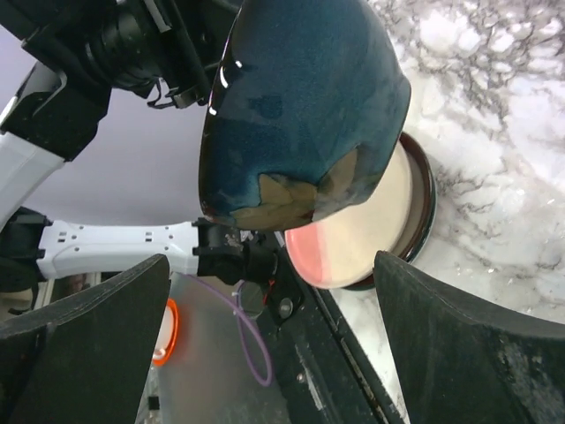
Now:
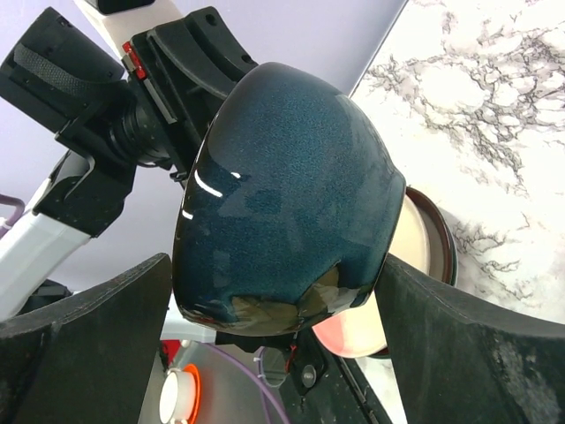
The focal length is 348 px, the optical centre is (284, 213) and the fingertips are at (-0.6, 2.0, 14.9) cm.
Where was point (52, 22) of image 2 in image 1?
out of view
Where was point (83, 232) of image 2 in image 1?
[56, 155]
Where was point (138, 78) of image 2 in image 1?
out of view
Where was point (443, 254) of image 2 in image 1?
[424, 195]
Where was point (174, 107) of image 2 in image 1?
[169, 12]
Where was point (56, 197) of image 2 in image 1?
[23, 115]
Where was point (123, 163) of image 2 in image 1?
[96, 84]
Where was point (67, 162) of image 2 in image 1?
[34, 77]
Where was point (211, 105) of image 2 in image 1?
[207, 14]
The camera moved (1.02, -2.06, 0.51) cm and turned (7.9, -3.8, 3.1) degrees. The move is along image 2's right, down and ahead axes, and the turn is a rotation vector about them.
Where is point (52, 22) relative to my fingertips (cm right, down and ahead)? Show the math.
Match in image 1: out of view, so can't triangulate
Depth by eye: about 22.4 cm
Right of the camera: about -15.2 cm
Down from the camera: about -12.5 cm
From the fingertips = (right, down, depth) - fingertips = (-15.2, -12.5, 22.4) - (-0.6, 2.0, 14.9) = (-14.6, -14.5, 7.5) cm
Between the fingers? no
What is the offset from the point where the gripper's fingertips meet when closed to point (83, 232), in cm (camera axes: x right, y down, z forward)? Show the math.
Match in image 1: (56, 155)
Lens distortion: too large to triangulate
Depth by eye: about 31.4 cm
Right of the camera: about -18.4 cm
Down from the camera: about 1.7 cm
From the fingertips = (right, down, depth) - fingertips = (-18.4, 1.7, 31.4) - (-0.6, 2.0, 14.9) = (-17.8, -0.3, 16.5) cm
Between the fingers? no
